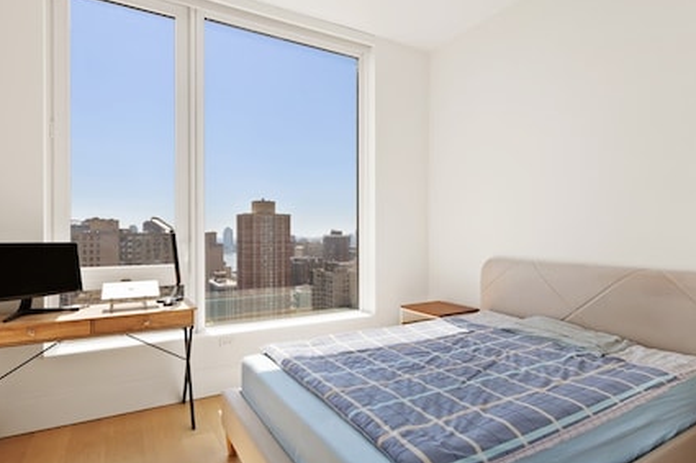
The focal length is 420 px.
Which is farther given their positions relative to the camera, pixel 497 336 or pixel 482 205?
pixel 482 205

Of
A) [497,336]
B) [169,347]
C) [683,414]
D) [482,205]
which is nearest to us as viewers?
[683,414]

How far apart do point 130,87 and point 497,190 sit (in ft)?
9.77

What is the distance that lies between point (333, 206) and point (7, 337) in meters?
2.60

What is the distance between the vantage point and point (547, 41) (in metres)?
3.18

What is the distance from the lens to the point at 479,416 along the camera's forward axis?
1475mm

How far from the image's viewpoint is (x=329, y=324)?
3.83m

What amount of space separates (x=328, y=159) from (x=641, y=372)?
2984 mm

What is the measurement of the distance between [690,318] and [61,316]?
11.6ft

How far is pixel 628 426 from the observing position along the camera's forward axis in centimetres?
163

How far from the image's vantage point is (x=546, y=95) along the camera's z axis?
317cm

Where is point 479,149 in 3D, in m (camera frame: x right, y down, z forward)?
(1.18, -0.73, 3.76)

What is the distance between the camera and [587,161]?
9.45 feet

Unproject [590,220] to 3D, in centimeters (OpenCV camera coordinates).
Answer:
(168, -7, 285)

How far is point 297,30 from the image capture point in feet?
12.4

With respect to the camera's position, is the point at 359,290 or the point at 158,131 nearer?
the point at 158,131

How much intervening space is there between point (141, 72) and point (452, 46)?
2.76 meters

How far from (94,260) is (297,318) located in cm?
169

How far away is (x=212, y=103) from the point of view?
3.49 meters

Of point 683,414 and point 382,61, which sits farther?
point 382,61

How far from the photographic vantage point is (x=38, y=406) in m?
2.67

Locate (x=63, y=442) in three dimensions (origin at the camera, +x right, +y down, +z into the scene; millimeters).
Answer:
(-1709, 1275, 2525)

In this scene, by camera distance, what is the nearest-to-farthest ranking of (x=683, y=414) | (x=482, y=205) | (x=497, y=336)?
(x=683, y=414) → (x=497, y=336) → (x=482, y=205)
